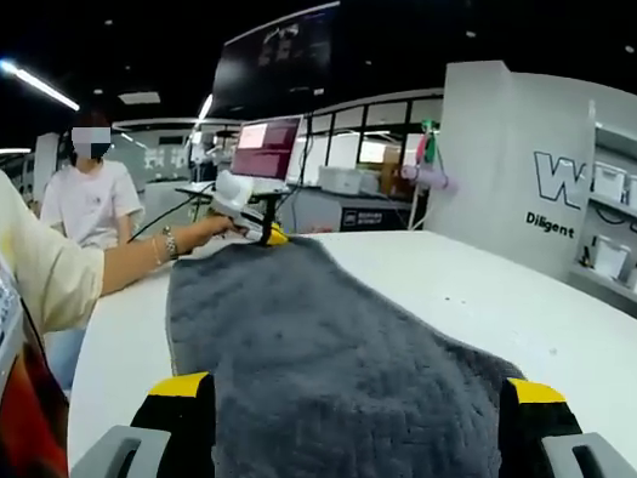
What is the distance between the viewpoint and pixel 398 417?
175mm

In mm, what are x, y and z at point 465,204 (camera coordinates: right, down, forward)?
(1540, -401, 2397)

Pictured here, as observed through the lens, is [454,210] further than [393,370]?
Yes

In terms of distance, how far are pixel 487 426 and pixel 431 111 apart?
13.704 feet

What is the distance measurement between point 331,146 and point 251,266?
5.44 m

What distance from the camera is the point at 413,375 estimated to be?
0.23m

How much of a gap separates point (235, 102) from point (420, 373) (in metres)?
1.01

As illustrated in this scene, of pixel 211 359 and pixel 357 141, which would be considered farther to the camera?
pixel 357 141

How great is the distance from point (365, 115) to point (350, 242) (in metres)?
4.57

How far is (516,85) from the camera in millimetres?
1766

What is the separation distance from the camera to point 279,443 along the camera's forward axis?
14.8 cm

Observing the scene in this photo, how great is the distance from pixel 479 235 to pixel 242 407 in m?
2.76

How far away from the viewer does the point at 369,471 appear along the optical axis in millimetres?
124

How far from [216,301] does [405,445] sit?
0.30 m

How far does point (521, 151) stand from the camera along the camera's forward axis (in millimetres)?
1878

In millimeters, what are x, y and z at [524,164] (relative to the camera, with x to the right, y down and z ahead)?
(1999, -817, 1869)

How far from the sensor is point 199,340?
260 mm

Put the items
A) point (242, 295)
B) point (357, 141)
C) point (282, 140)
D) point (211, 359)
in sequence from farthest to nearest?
point (357, 141) → point (282, 140) → point (242, 295) → point (211, 359)

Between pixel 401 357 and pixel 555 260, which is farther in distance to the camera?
pixel 555 260

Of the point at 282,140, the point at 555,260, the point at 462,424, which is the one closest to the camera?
the point at 462,424

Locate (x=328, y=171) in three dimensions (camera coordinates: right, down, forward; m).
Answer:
(0.091, -0.708, 2.636)

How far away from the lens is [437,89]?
313.4 centimetres

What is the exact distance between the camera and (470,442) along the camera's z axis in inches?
5.35
